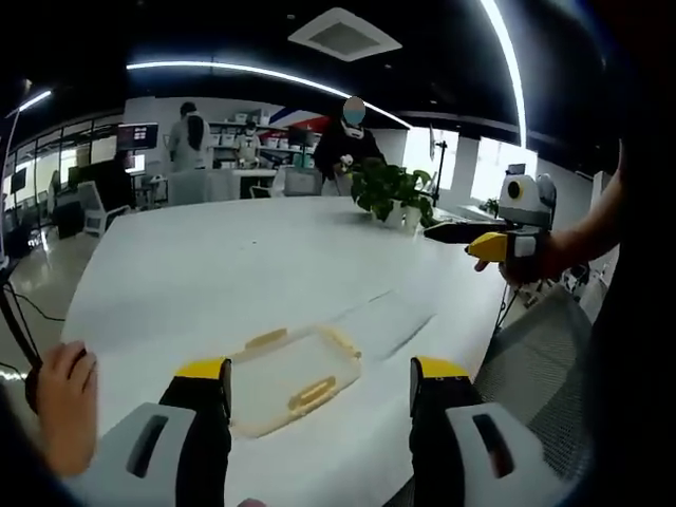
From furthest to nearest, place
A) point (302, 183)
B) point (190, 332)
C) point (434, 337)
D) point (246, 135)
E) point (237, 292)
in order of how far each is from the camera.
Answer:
1. point (246, 135)
2. point (302, 183)
3. point (237, 292)
4. point (434, 337)
5. point (190, 332)

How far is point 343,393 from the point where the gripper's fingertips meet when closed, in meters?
0.153

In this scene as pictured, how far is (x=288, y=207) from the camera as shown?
1038 millimetres

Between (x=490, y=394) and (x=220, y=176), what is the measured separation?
5.314 ft

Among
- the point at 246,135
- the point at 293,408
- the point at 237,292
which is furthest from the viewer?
the point at 246,135

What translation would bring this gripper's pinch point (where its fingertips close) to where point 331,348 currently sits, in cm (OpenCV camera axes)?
(0.4, 7.8, 17.1)

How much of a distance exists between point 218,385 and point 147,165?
526.8 centimetres

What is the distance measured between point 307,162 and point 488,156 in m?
4.600

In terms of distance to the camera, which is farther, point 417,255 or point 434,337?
point 417,255

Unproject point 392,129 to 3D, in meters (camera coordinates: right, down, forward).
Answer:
(1.860, -3.790, 5.769)

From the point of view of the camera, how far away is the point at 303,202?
1207 millimetres

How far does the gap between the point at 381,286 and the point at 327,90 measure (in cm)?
533.1

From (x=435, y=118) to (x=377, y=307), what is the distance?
6548 millimetres

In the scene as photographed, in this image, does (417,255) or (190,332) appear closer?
(190,332)

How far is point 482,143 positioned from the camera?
4.323m

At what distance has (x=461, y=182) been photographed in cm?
497.6

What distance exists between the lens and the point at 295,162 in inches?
166.68

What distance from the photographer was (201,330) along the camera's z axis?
278 mm

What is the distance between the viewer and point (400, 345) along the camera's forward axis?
1.024 feet

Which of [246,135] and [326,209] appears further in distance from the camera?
[246,135]

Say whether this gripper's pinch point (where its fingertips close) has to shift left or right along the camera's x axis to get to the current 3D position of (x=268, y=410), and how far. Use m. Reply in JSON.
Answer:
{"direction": "left", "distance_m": 0.063}

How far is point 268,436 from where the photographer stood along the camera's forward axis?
162 mm

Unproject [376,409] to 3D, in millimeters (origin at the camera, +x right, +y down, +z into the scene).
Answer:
(53, 175, 208)

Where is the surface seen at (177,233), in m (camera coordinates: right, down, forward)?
(-0.482, -0.069, 0.589)

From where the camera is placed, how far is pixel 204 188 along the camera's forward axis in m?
1.226

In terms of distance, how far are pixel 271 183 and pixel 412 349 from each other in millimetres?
3410

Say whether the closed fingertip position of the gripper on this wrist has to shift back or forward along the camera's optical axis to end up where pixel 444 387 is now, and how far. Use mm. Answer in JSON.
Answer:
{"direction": "back", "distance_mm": 52}
